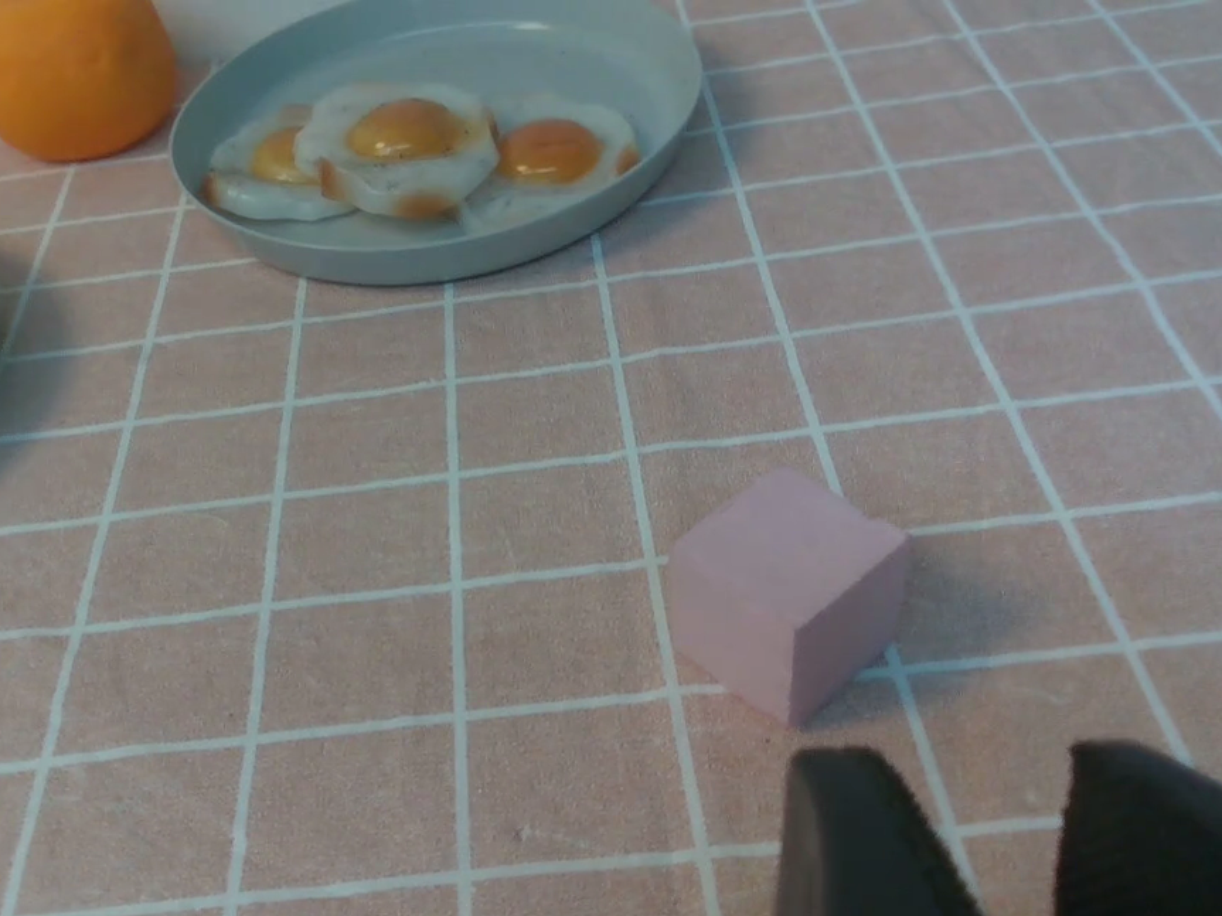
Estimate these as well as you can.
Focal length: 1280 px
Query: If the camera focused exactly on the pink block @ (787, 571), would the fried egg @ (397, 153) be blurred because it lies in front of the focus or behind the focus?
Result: behind the focus
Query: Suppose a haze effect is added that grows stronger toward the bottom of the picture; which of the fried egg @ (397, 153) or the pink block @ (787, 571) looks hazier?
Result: the pink block
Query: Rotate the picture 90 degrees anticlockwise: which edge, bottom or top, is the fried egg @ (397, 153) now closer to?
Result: bottom
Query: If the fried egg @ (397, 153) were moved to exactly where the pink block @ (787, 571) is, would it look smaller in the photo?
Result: no
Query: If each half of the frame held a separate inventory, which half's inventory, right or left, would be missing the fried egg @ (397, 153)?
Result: right
